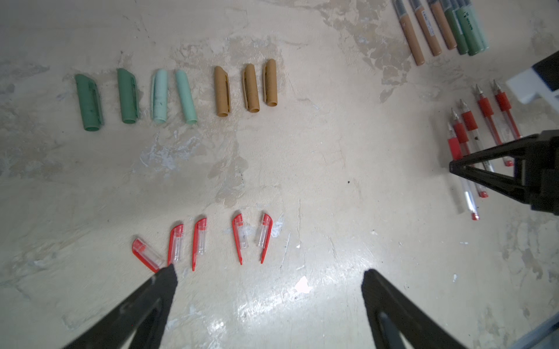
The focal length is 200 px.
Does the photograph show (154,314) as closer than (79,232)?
Yes

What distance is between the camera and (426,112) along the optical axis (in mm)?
310

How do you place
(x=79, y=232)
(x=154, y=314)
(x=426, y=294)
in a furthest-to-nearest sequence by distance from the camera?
(x=426, y=294) → (x=79, y=232) → (x=154, y=314)

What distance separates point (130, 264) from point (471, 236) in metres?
0.454

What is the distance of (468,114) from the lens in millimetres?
317

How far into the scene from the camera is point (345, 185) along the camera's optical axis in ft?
0.862

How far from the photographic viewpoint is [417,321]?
0.063 metres

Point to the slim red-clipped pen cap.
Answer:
(146,255)

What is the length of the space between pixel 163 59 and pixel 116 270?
0.228 metres

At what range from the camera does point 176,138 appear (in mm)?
229

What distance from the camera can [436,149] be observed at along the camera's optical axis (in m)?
0.303

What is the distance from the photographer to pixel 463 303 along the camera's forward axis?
0.273 meters

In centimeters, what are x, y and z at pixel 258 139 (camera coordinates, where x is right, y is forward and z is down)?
(-1.2, 24.9, -3.4)

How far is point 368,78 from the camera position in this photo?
0.976ft

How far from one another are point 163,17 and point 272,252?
306mm

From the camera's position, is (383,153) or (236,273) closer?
(236,273)

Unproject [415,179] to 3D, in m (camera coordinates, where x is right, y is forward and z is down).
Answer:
(0.218, 0.287, 0.014)

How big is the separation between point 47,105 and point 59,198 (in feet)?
0.315
